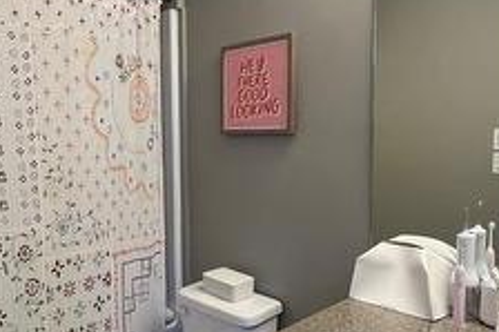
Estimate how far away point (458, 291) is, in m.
1.146
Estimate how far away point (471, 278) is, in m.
1.158
